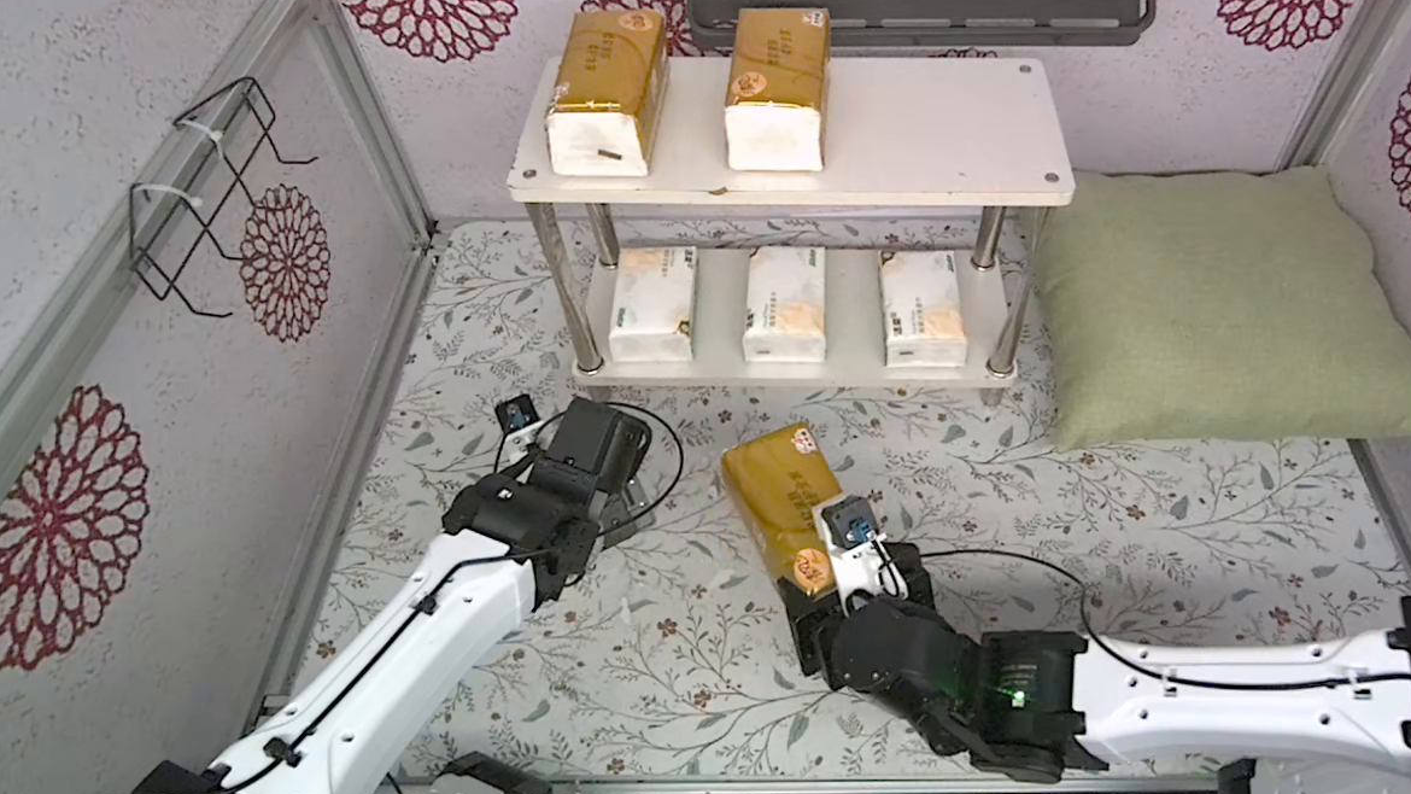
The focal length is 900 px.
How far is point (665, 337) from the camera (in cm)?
97.6
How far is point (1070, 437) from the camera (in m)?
0.954
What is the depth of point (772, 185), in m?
0.786
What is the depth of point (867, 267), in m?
1.062
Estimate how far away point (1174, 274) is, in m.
1.013
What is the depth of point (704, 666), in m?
0.862
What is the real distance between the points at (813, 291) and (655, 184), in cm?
28.1
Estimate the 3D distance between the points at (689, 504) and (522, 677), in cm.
23.1
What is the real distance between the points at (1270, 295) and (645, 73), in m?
0.702
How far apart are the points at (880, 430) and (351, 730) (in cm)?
66.7
